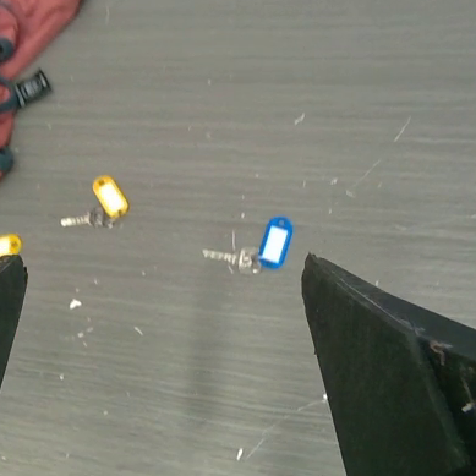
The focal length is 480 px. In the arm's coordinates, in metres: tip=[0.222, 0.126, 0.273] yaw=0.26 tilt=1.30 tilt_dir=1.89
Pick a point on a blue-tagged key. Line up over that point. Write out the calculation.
Blue-tagged key: pixel (277, 238)
Where the gripper would land: (231, 364)
Error right in the image ≈ 0.045 m
Error up in the image ≈ 0.103 m
Image right, in the arm's axes = (cos(yaw), sin(yaw)) = (cos(0.26), sin(0.26)) = (0.966, 0.257)
Image up, in the arm's axes = (-sin(yaw), cos(yaw)) = (-0.257, 0.966)
Move = error right × image right + error up × image up = 0.045 × (0.966, 0.257) + 0.103 × (-0.257, 0.966) = (0.017, 0.111) m
Goal = tip + move = (0.222, 0.126) + (0.017, 0.111) = (0.239, 0.237) m
Distance to move = √(0.017² + 0.111²) = 0.112 m
Lined up already (within 0.02 m)? 0.112 ≥ 0.02, so no
